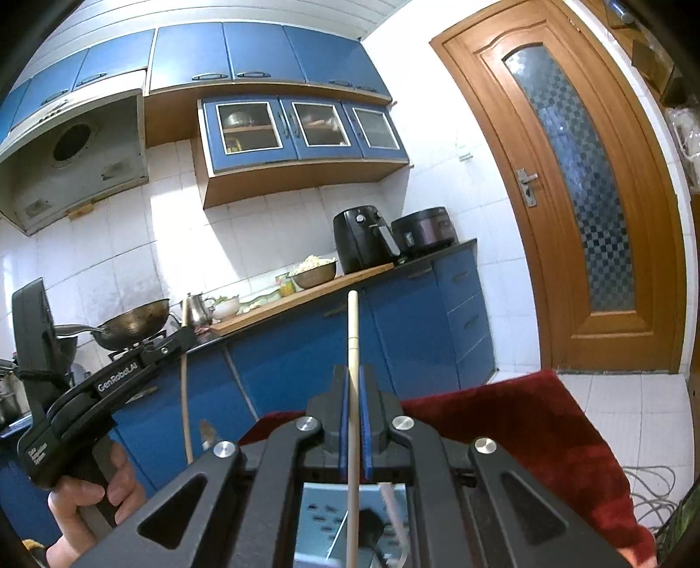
Is it the wok at pixel (131, 323) or the perforated metal utensil holder at pixel (320, 511) that's farther from the camera? Reply in plain English. For the wok at pixel (131, 323) versus the perforated metal utensil holder at pixel (320, 511), the deeper object is the wok.
Estimate the camera's range to the red cloth at pixel (524, 428). Reply in plain English. The camera sees the red cloth at pixel (524, 428) at a depth of 0.250 m.
How much more depth does the spot at pixel (401, 83) have than the spot at pixel (190, 101)? Reply in plain English. In this image, the spot at pixel (401, 83) is behind the spot at pixel (190, 101) by roughly 0.457 m.
Of the spot at pixel (313, 334) and the spot at pixel (455, 326), which has the smaller depth? Reply in plain English. Between the spot at pixel (313, 334) and the spot at pixel (455, 326), the lens is nearest to the spot at pixel (313, 334).
How far is the spot at pixel (540, 312) from me, looking through this camera? Reply in plain English. The scene depth at the spot at pixel (540, 312) is 1.088 m.
